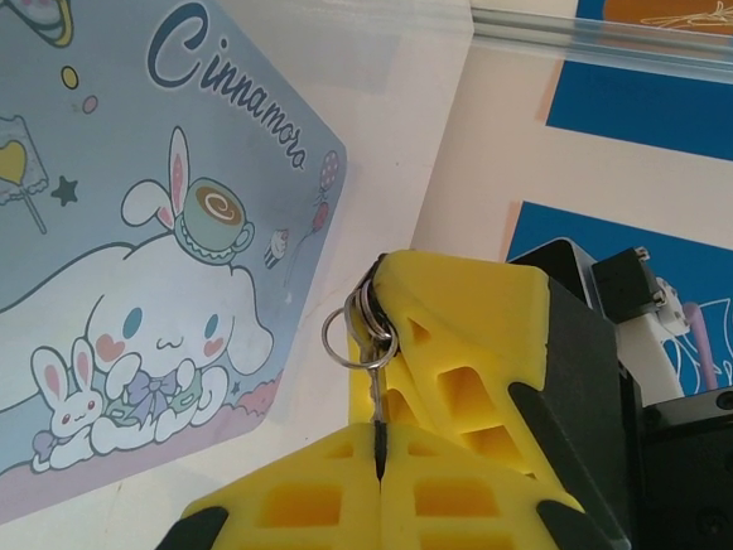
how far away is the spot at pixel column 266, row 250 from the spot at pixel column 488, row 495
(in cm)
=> ~12.8 cm
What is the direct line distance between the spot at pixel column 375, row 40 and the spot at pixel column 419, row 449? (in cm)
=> ~37.8 cm
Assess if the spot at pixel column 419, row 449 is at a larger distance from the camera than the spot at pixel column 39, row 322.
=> No
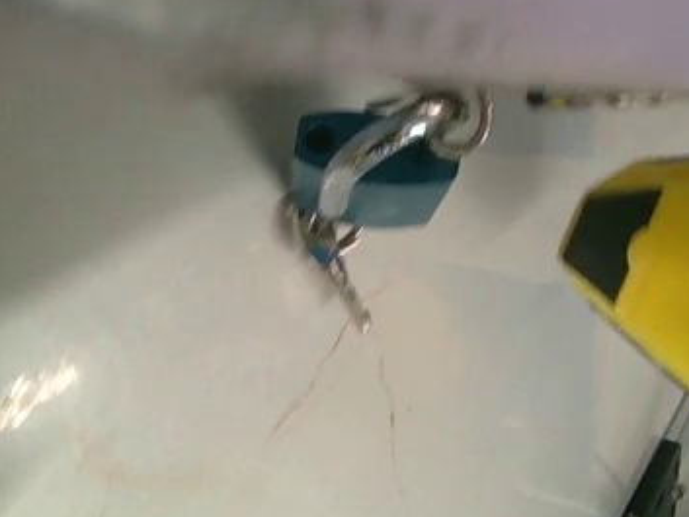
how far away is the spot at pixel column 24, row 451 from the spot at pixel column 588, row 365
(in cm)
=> ~24.7 cm
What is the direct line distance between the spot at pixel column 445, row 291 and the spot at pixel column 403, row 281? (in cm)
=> ~2.2 cm
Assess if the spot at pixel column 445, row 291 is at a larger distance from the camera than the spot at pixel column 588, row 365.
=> No
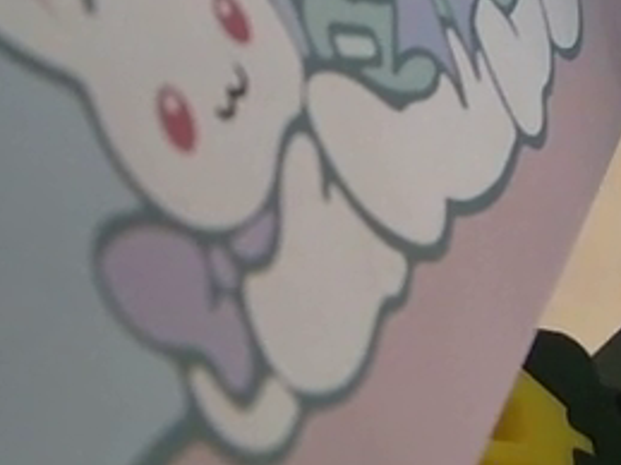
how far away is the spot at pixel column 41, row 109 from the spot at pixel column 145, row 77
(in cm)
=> ~0.8 cm
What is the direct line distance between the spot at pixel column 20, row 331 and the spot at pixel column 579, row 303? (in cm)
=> ~61.7 cm
